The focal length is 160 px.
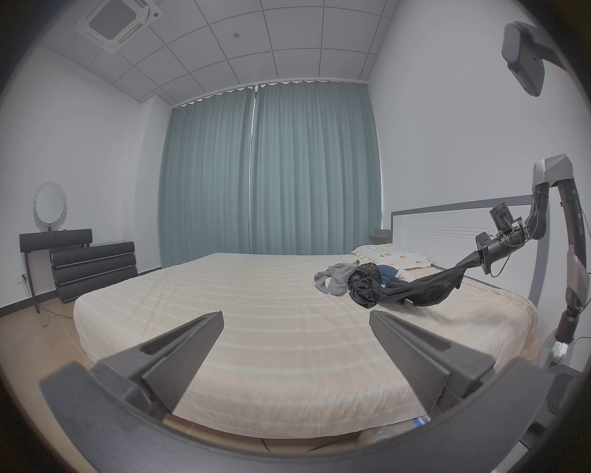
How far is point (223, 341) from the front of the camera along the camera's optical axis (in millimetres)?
366

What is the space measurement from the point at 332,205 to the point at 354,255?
2.260 feet

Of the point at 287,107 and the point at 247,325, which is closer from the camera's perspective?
the point at 247,325

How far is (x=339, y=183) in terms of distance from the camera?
1881mm

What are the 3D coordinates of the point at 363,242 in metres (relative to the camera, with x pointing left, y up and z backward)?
(-0.895, -0.079, -1.957)

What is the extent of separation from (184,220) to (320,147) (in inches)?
84.28

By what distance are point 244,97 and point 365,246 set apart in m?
2.644

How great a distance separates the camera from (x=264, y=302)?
23.99 inches

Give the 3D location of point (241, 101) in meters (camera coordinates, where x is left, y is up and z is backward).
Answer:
(0.785, 2.003, -1.866)

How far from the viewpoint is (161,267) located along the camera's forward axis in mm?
2149

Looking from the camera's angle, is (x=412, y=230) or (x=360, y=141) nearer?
(x=412, y=230)

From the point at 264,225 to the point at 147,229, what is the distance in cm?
187.7

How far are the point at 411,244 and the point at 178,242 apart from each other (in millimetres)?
2900

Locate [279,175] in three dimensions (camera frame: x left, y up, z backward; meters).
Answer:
(0.195, 0.766, -1.923)

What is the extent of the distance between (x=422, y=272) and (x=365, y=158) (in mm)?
1578

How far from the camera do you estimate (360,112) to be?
1.771m

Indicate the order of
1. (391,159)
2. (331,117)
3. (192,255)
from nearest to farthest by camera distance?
(391,159)
(331,117)
(192,255)

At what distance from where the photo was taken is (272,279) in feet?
2.916

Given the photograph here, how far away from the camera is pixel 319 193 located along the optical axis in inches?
75.10

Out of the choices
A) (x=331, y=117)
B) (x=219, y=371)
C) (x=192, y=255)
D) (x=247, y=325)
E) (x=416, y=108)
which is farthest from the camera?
(x=192, y=255)

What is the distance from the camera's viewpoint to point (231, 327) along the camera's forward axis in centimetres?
43.0

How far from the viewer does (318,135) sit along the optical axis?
6.060 feet

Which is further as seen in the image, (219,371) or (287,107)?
(287,107)
